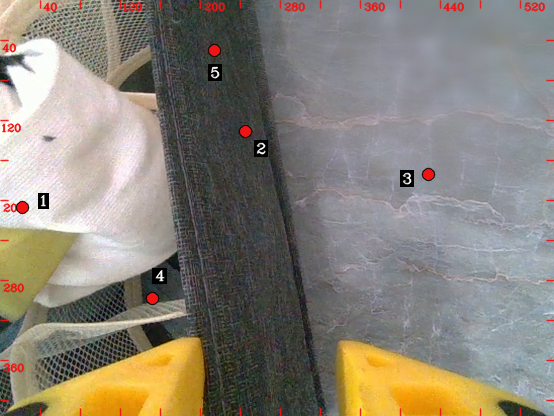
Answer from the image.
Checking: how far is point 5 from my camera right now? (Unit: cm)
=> 14.0 cm
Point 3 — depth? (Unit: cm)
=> 17.8 cm
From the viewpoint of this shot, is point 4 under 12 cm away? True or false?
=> False
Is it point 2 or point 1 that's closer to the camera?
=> Point 1
